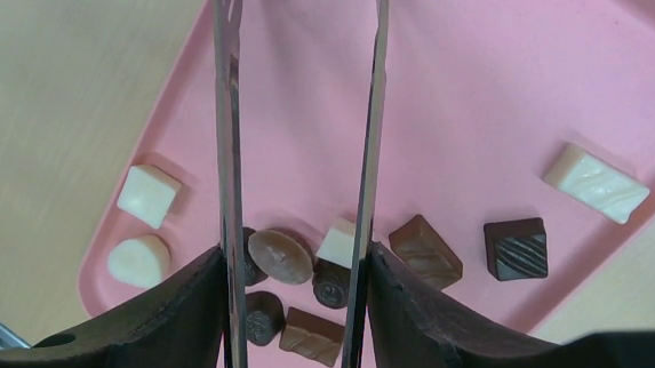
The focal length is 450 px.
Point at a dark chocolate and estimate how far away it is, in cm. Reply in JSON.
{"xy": [312, 337], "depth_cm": 24.1}
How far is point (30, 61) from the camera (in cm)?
24.4
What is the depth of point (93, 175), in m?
0.259
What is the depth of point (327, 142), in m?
0.219
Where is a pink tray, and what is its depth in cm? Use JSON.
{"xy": [530, 46], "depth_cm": 18.7}
